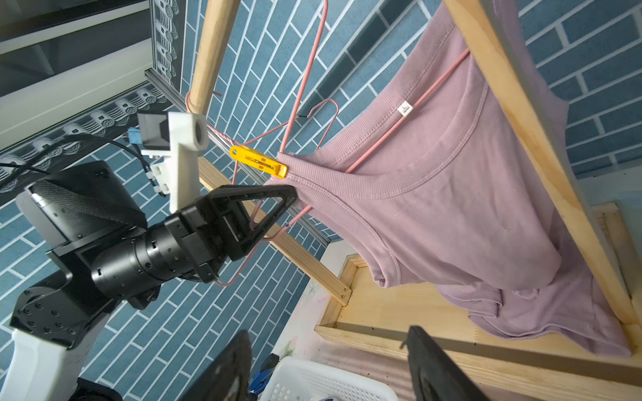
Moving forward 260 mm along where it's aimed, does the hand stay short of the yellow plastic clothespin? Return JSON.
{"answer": false}

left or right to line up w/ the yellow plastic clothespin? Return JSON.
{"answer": "left"}

